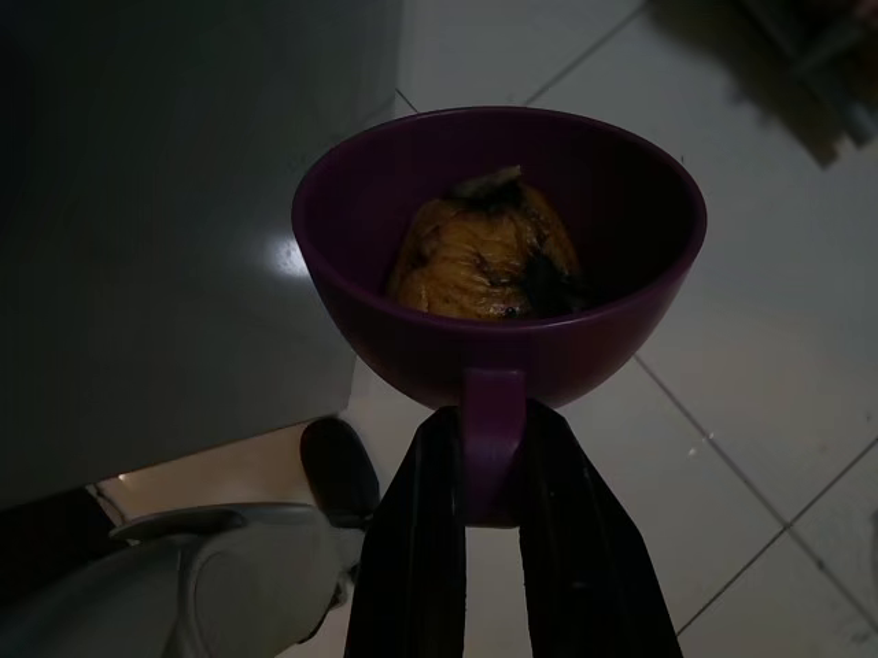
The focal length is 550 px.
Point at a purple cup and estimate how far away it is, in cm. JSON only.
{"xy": [467, 352], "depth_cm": 9.7}
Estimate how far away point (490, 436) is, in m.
0.092
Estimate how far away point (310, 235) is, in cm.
12.5
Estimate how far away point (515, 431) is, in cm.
9.3
